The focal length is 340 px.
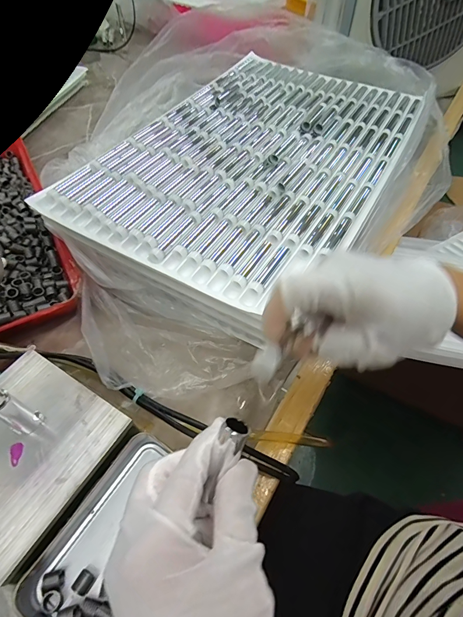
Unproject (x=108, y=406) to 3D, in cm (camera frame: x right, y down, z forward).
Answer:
(-10.1, 8.0, 27.4)

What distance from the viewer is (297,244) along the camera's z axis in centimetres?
32.8

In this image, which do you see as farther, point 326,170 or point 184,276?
point 326,170

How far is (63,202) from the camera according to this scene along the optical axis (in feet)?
1.21

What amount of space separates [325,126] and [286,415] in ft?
1.26

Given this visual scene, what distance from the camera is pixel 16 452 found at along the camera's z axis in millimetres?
252

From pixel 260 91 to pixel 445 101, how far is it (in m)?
0.44

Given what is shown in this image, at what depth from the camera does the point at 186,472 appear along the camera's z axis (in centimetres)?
17.6

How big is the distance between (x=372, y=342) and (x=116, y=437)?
0.660 ft

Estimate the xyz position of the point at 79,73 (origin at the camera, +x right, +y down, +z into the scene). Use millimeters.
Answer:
(-320, -494, 704)

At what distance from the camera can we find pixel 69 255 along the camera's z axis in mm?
385

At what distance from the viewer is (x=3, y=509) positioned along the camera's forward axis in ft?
0.76

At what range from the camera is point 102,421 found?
266 mm

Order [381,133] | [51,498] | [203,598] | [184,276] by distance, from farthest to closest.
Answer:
[381,133]
[184,276]
[51,498]
[203,598]

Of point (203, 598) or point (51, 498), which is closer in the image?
point (203, 598)

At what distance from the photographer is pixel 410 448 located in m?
0.90

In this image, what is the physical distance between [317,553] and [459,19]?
34.15 inches

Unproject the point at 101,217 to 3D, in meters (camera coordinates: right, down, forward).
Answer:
(-0.137, -0.096, 0.354)

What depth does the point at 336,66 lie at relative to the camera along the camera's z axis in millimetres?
566

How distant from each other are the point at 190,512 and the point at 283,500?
29.8 cm

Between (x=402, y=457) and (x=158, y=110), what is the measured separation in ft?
3.27

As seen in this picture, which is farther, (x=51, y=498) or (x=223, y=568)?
(x=51, y=498)

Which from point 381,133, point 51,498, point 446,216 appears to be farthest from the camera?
point 446,216
